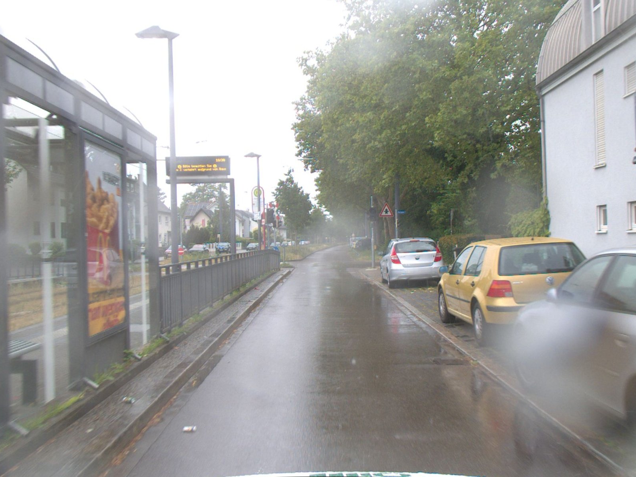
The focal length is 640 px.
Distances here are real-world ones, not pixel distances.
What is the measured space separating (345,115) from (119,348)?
27.7 m

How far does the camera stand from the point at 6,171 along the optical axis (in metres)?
4.26

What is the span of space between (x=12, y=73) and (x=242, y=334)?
22.3 ft

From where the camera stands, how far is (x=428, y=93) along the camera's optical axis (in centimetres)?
2601

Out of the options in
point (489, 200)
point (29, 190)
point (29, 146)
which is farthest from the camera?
point (29, 190)

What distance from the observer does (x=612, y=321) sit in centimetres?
446

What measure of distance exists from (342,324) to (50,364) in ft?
23.6

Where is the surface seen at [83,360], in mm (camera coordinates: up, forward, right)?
(-997, 5538, -2012)

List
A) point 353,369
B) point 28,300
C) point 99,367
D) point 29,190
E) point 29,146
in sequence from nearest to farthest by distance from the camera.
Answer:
point 99,367 < point 29,146 < point 353,369 < point 28,300 < point 29,190

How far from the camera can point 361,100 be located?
86.9 feet

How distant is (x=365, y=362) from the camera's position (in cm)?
808

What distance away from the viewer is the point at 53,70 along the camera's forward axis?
504 cm

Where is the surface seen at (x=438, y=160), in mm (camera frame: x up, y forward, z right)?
(3778, 32409, 6112)

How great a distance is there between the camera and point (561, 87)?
60.4 feet

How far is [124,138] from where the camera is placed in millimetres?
6886

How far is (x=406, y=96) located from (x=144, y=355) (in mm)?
22203

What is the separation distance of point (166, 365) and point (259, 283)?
12897 millimetres

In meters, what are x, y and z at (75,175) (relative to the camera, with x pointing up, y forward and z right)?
(0.52, 5.57, -2.09)

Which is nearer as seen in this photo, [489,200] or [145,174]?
[145,174]

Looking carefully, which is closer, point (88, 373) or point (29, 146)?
point (88, 373)

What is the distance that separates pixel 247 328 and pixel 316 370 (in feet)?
13.3

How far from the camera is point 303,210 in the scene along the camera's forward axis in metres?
61.4

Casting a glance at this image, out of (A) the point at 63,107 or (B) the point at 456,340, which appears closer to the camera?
(A) the point at 63,107
